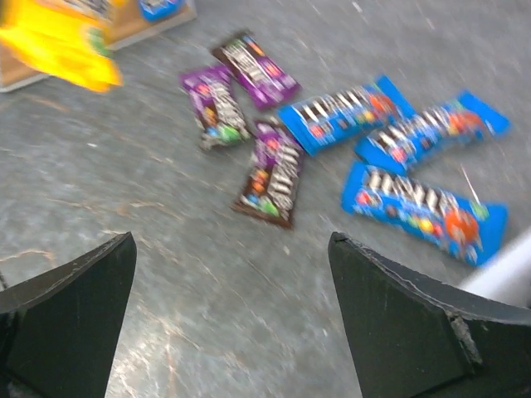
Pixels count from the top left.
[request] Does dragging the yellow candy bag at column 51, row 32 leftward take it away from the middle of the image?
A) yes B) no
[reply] A)
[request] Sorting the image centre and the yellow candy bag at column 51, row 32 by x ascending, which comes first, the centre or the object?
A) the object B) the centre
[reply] A)
